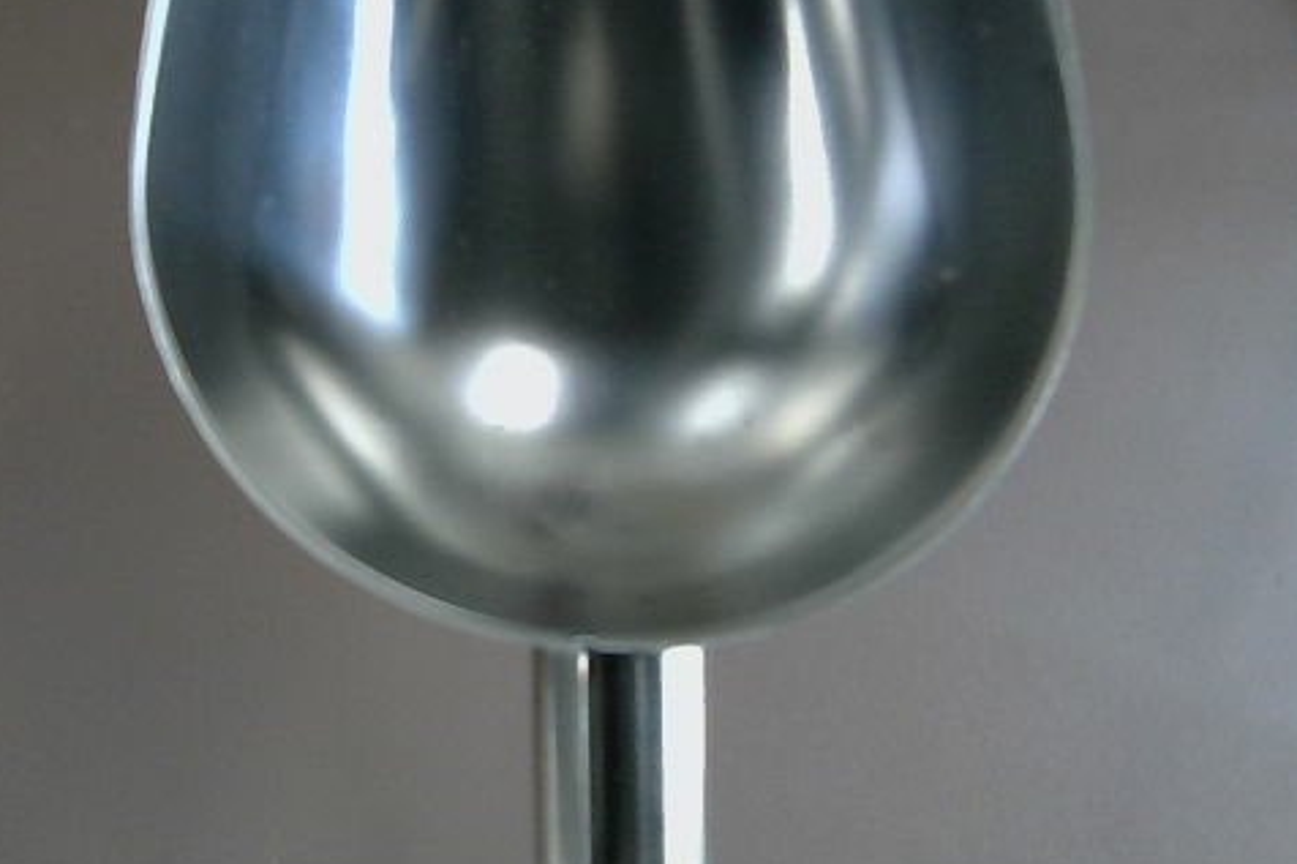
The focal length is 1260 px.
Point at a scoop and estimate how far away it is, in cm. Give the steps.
Location: (608, 145)
Endpoints: (194, 419), (1031, 419)
Size in the image = 1031 - 194 = 837 px
Actual size ≈ 9.0 cm
Distance = focal length · actual size / size in the image = 1260 · 9.0 / 837 = 13.5 cm
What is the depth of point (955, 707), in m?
0.44
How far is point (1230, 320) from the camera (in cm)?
42.6
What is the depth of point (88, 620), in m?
0.40
